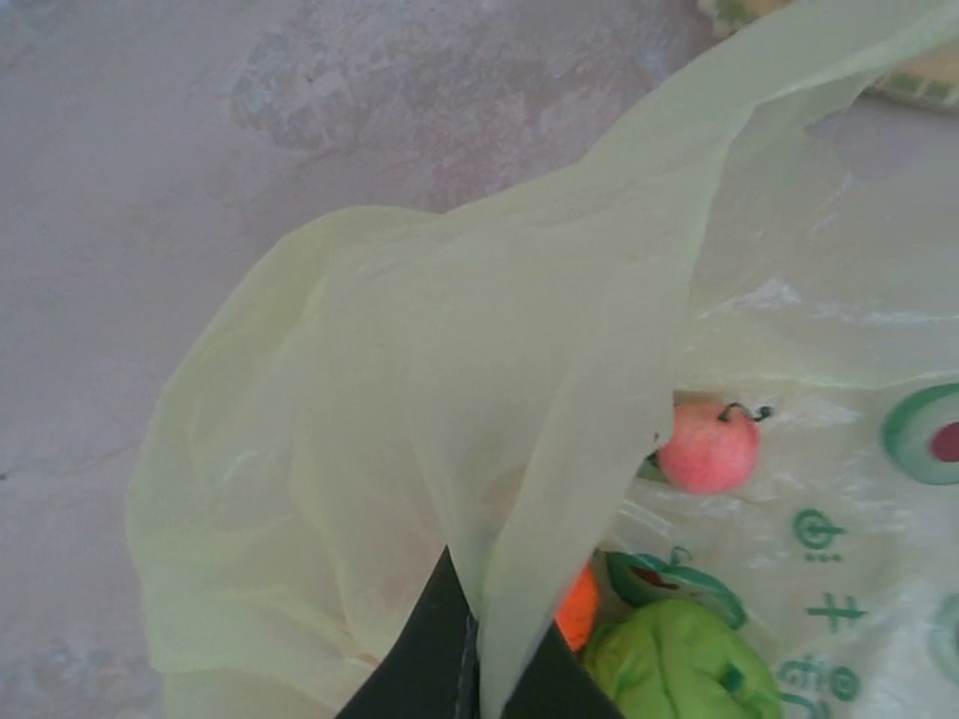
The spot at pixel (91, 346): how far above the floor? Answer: Roughly 0.0 cm.
